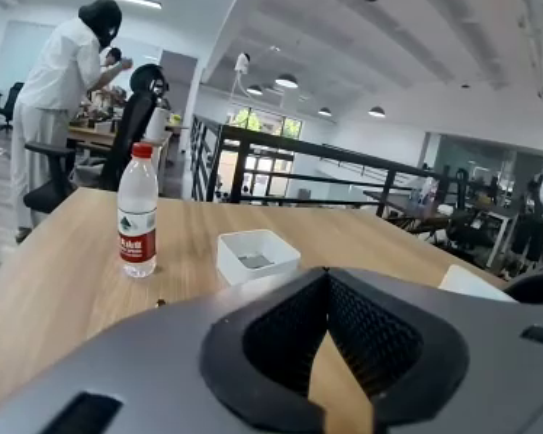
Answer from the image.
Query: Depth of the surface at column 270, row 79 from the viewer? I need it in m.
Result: 5.44 m
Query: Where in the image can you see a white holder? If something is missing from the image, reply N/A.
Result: column 257, row 256
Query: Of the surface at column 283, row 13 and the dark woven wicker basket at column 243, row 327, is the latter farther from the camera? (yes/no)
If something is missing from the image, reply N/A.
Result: N/A
